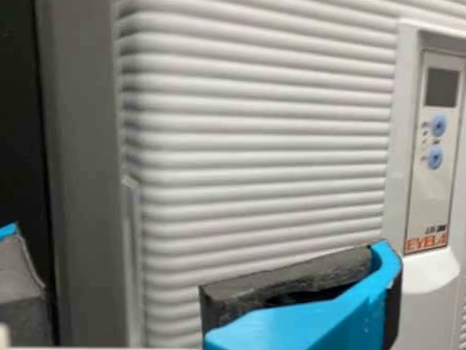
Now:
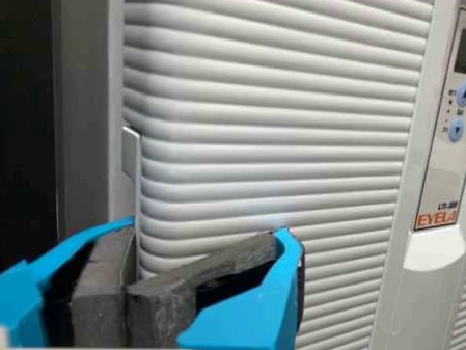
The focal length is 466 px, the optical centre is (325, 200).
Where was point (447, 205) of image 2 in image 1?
[436, 228]
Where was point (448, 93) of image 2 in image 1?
[422, 126]
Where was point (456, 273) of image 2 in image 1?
[452, 294]
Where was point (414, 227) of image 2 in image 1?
[404, 252]
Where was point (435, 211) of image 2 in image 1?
[423, 235]
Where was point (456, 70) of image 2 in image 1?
[426, 104]
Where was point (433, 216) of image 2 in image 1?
[422, 240]
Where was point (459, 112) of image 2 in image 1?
[435, 142]
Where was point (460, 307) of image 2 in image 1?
[463, 329]
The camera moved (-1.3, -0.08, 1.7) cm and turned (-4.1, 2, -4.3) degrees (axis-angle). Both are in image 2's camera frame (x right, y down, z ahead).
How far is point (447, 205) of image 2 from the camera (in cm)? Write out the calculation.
Match in image 1: (436, 228)
Lens distortion: small
With the camera's turn undone = (436, 228) rotated by (4.1, -2, 4.3) degrees = (418, 202)
Shift in x = 418 - 447 = -29 px
Pixels from centre = 418 - 325 = 93 px
Depth = (focal length · move right - pixels from centre · move ahead) / shift = (466 · (-1.3) - 93 · 1.7) / (-29) = (-605.8 - 158.1) / (-29) = -763.9 / (-29) = 26.3 cm
